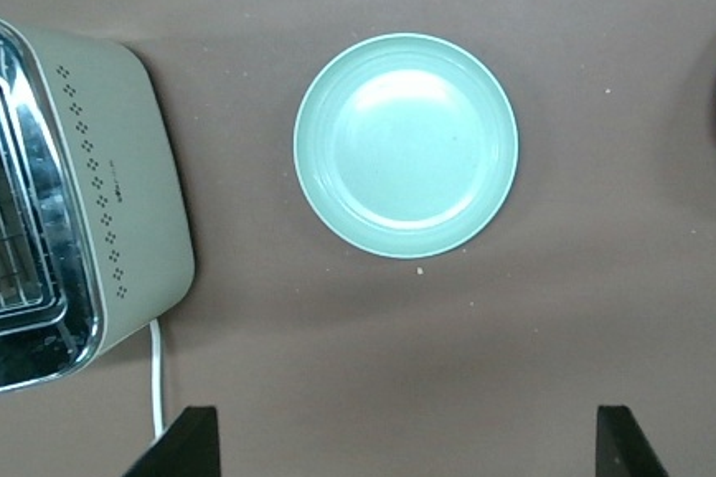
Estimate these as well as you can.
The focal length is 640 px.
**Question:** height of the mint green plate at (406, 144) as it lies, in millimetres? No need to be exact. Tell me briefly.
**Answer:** The mint green plate at (406, 144) rises 19 mm from the table.

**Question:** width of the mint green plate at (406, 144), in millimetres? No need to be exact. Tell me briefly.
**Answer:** The breadth of the mint green plate at (406, 144) is about 197 mm.

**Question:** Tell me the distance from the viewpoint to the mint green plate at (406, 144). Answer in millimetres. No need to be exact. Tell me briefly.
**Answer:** Looking through the camera, the mint green plate at (406, 144) is about 581 mm away.

